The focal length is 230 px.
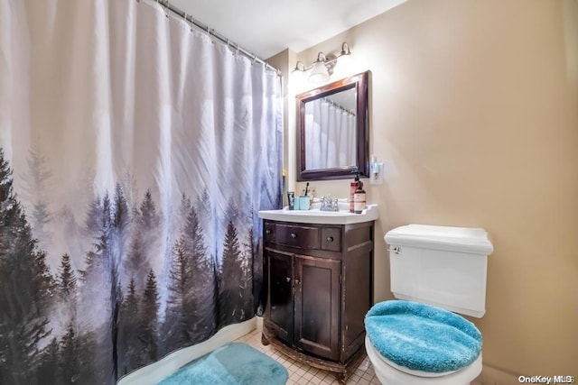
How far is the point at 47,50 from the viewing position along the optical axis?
0.91 m

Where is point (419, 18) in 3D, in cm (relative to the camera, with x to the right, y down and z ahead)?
(77, -103, 139)

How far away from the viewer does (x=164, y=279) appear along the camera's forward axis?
1.22 m

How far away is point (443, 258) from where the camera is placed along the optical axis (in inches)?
41.6

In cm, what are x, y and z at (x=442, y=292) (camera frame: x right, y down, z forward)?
(69, 46, 107)

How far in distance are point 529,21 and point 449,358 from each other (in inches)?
58.9

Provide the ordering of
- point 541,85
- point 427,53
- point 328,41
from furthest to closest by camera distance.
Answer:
point 328,41 > point 427,53 > point 541,85

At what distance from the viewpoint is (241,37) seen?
1764 mm

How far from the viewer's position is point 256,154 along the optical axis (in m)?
1.72

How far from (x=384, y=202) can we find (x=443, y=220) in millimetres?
332

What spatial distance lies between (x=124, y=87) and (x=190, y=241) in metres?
0.83

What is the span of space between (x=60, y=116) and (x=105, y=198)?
1.18ft

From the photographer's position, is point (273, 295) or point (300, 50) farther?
point (300, 50)

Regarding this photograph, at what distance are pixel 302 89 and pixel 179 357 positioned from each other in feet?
6.59

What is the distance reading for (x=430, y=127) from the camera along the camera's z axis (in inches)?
52.7

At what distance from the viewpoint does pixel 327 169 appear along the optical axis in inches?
68.8

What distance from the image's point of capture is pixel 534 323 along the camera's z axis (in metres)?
1.08

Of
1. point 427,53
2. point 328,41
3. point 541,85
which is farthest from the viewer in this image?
point 328,41

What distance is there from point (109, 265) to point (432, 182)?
5.50 feet

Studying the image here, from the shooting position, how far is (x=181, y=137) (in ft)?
4.33

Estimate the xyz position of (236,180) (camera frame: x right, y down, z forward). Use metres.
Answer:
(-0.35, -0.08, 1.57)

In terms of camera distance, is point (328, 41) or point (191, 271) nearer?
point (191, 271)
